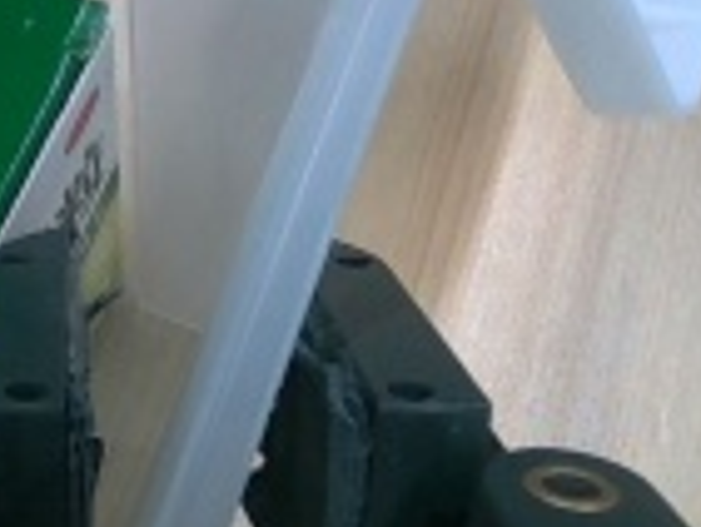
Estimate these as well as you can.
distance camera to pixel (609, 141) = 20.0 centimeters.
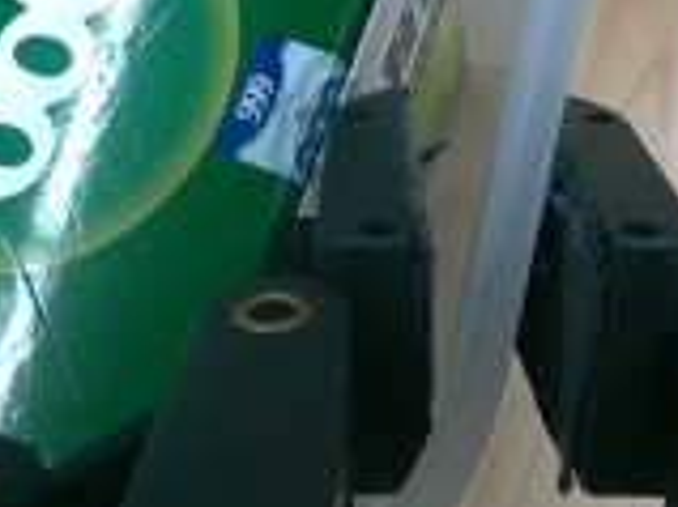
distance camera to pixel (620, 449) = 8.1 centimeters.
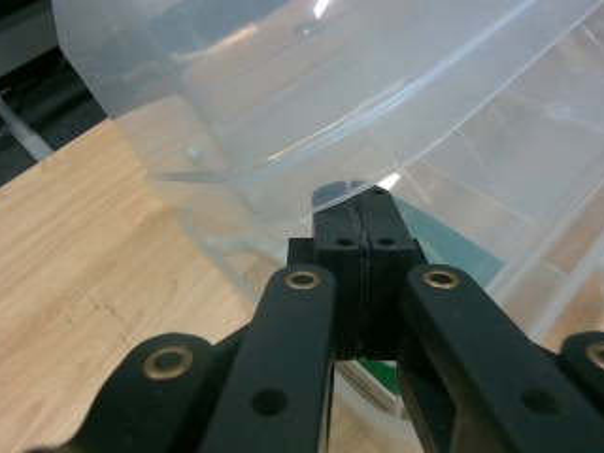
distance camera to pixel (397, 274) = 8.8 centimeters.
